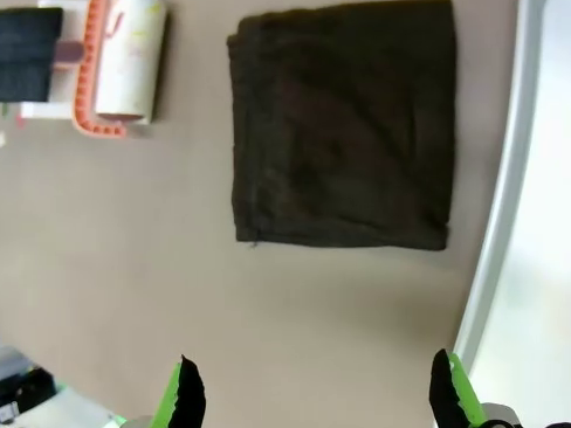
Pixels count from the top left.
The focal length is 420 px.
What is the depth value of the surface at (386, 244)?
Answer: 28.0 cm from the camera.
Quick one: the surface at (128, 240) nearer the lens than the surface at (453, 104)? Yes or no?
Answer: No.
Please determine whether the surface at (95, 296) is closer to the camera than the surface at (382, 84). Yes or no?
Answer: No.
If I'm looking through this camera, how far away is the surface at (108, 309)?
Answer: Depth: 41.7 cm.
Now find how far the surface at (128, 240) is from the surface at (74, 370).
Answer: ~21.6 cm
